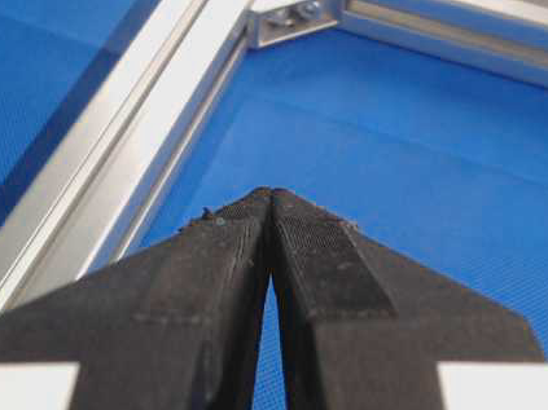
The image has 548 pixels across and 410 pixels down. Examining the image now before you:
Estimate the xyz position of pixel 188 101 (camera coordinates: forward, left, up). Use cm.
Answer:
(26.8, 2.8, 3.4)

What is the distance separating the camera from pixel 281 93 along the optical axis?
30.6 cm

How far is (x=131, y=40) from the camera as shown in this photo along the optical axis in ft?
1.05

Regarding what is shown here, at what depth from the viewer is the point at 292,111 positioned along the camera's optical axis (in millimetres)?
301

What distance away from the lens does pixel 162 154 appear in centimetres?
25.8

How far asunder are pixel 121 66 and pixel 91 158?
0.04 metres

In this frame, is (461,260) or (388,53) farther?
(388,53)

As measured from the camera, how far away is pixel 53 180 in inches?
9.55

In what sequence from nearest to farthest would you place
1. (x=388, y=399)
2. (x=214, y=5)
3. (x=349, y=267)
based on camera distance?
(x=388, y=399)
(x=349, y=267)
(x=214, y=5)

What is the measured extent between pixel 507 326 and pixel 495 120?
0.796 ft

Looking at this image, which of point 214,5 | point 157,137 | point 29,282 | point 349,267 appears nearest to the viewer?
point 349,267

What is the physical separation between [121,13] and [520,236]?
176mm

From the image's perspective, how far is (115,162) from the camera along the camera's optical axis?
25.1 centimetres

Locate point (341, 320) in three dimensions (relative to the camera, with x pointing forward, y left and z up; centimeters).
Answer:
(7.7, -0.6, -1.1)

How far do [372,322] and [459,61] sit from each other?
262 mm

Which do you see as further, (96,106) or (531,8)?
(531,8)

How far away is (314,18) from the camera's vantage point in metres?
0.32

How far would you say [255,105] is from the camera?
0.30 metres

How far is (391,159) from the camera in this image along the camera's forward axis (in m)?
0.29

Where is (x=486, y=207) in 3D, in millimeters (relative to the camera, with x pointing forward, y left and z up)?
(280, -72, -1)

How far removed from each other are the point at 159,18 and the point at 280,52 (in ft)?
0.17

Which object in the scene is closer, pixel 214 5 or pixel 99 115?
pixel 99 115
